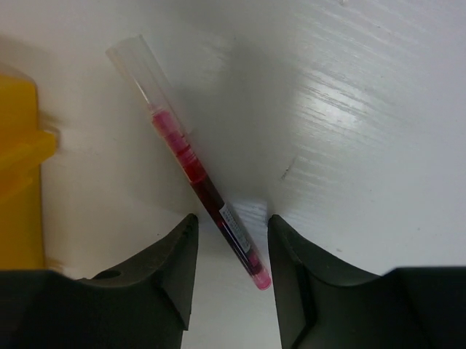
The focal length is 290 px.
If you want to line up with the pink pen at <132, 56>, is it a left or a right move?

left

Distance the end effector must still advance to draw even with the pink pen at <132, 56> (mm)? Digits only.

31

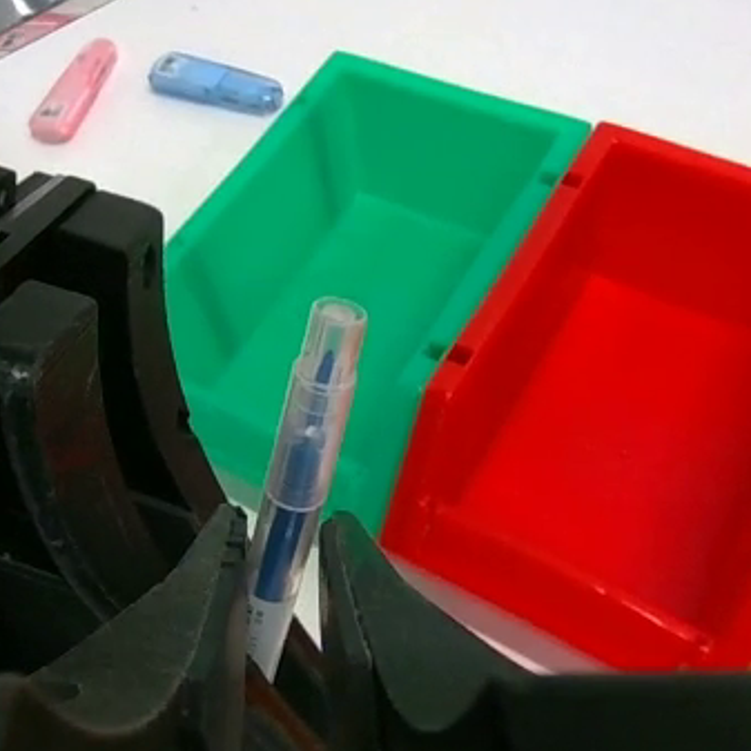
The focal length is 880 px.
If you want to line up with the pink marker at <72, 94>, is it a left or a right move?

left

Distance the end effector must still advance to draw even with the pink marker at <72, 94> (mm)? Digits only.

393

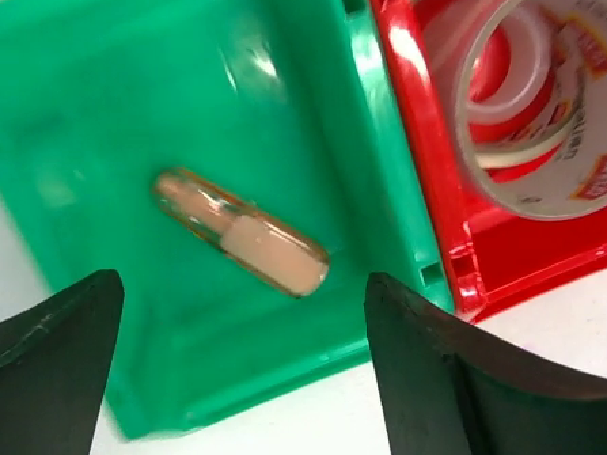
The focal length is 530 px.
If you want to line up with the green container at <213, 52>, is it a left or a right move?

left

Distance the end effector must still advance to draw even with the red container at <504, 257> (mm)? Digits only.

50

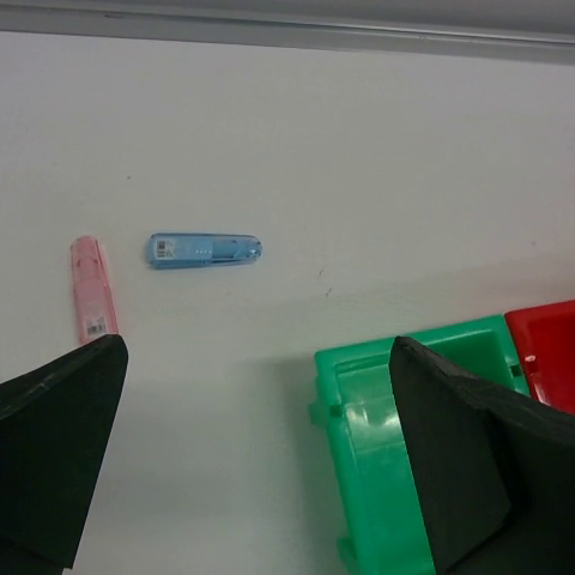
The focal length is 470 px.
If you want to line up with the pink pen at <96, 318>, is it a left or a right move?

left

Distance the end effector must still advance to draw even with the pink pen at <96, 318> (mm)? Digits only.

114

